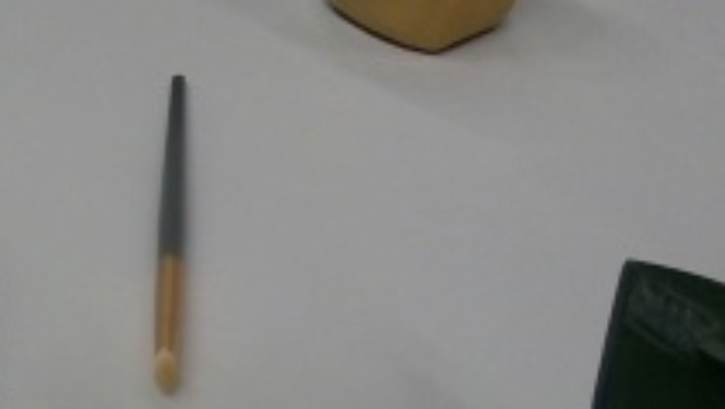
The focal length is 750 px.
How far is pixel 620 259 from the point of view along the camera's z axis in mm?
239

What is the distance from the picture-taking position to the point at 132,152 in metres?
0.25

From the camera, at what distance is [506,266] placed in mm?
230

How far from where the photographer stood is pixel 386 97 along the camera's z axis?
0.30m

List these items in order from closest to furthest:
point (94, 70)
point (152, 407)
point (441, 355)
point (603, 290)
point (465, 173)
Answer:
point (152, 407), point (441, 355), point (603, 290), point (465, 173), point (94, 70)

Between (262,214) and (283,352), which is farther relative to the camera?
(262,214)

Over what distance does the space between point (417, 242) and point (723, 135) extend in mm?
134

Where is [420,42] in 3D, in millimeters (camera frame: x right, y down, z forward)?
(22, -66, 324)

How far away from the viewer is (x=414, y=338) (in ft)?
0.67

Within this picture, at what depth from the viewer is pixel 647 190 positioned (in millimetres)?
269

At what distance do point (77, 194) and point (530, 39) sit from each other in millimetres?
210

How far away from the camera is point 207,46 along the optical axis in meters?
0.32

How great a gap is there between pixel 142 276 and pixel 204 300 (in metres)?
0.02

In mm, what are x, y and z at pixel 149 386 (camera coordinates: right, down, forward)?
(-53, 46, 180)

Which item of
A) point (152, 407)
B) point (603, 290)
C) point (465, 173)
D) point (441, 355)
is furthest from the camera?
point (465, 173)

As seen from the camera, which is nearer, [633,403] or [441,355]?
[633,403]

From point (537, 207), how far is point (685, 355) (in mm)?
170

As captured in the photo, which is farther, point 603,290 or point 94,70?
point 94,70

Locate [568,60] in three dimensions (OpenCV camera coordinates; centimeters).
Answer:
(8.3, -5.9, 33.6)

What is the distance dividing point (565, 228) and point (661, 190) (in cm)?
4.3

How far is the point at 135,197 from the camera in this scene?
23.5 centimetres

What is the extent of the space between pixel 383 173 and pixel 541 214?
0.169 feet

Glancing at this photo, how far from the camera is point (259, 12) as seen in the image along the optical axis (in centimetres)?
34.6
